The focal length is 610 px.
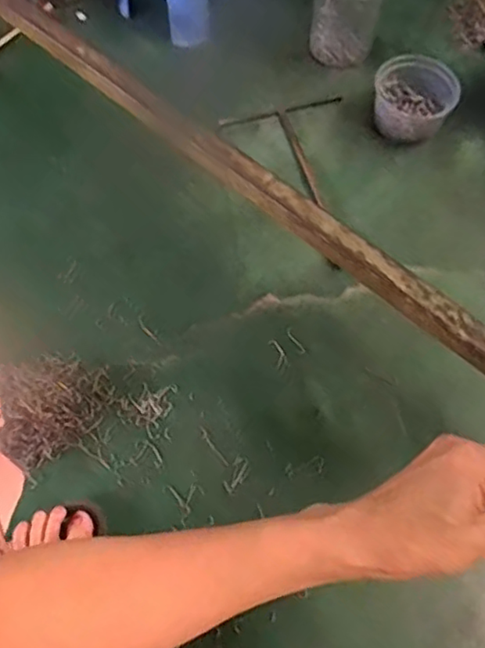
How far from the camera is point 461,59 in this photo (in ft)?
3.232

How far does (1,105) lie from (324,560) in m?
0.859

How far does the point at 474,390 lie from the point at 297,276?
0.857 feet

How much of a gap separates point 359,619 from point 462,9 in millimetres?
924

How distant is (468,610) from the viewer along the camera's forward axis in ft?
2.019

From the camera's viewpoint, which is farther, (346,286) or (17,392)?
(346,286)

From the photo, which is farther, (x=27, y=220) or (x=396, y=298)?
(x=27, y=220)

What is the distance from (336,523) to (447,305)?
0.345 meters

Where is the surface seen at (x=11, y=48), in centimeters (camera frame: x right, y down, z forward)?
(-36.6, -43.7, 95.9)

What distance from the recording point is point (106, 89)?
0.745m

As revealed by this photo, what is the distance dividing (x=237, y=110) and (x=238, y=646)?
0.705 m

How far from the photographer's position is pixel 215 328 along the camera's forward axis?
2.521ft

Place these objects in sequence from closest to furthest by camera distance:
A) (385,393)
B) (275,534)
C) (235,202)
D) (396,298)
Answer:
1. (275,534)
2. (396,298)
3. (385,393)
4. (235,202)

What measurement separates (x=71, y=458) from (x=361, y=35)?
760 millimetres

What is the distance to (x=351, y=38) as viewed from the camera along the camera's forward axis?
0.954 m

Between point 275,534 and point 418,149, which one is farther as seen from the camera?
point 418,149

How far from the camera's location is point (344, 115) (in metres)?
0.936

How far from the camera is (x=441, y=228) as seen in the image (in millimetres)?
824

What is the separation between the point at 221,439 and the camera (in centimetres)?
70.7

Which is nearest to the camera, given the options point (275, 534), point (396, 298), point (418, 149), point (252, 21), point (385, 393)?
point (275, 534)

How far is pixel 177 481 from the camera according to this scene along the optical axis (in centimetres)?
68.6

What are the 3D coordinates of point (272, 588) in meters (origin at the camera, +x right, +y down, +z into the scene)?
(0.016, 0.137, 0.320)

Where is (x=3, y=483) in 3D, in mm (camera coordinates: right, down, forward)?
(-212, 142, 543)
